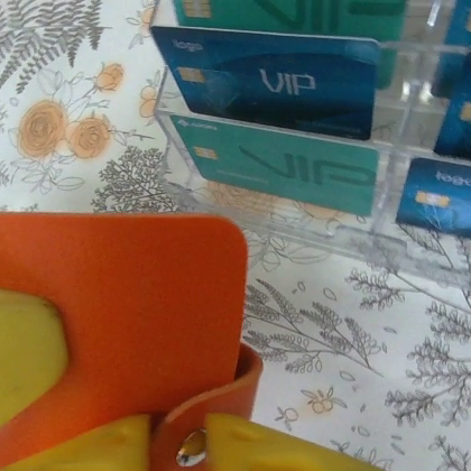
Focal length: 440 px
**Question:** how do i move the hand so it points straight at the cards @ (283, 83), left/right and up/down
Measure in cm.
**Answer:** right 4.1 cm, then up 6.5 cm

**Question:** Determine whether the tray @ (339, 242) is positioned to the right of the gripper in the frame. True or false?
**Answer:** true

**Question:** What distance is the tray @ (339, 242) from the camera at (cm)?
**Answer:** about 20.2 cm

